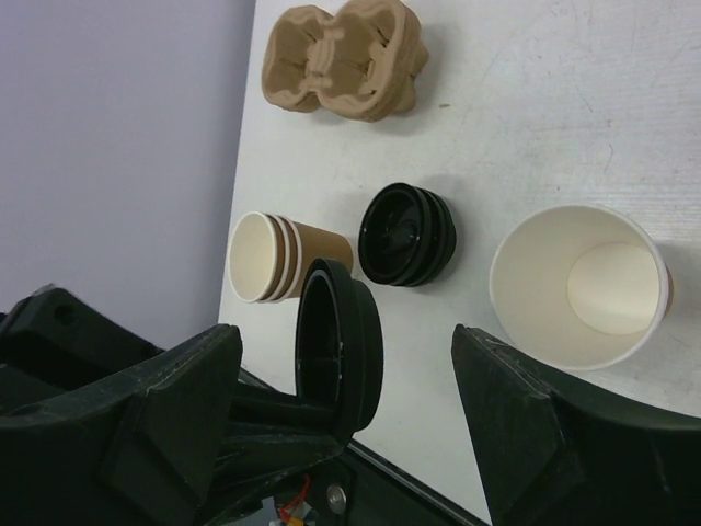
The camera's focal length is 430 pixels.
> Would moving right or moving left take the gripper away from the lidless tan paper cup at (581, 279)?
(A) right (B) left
B
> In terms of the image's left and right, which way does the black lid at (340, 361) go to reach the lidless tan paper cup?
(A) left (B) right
B
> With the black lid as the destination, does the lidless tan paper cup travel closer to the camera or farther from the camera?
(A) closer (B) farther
A
